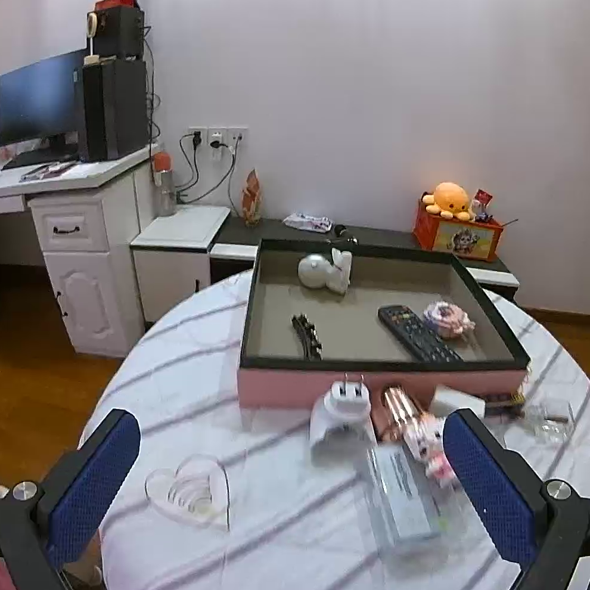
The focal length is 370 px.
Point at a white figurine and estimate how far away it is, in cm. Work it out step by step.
Location: (314, 272)
Edge pixels: (299, 263), (350, 273)
Size in the image = sqrt((350 - 299)^2 + (273 - 263)^2) = 52 px
Real size: about 6.6 cm
Distance = focal length * real size / size in the image = 370 * 6.6 / 52 = 47.0 cm
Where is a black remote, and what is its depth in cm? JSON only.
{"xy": [404, 323], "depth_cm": 41.2}
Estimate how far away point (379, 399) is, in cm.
30.2
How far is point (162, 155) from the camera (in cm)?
131.7
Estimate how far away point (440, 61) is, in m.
1.13
